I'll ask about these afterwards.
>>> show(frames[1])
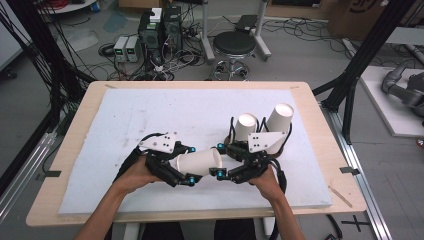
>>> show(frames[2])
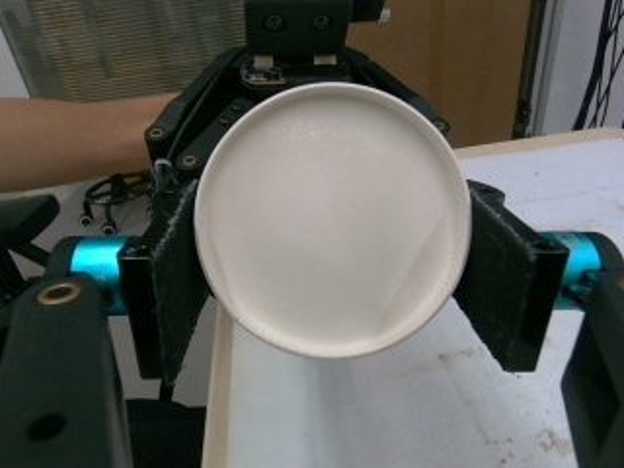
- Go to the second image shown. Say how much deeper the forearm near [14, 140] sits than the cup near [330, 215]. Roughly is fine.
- Approximately 0.23 meters.
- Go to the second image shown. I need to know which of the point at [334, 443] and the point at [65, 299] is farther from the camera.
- The point at [334, 443].
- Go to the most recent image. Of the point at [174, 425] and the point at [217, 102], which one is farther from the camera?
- The point at [174, 425].
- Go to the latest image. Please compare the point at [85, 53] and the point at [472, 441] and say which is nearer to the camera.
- The point at [472, 441].
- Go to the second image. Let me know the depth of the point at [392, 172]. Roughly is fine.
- Approximately 0.09 meters.
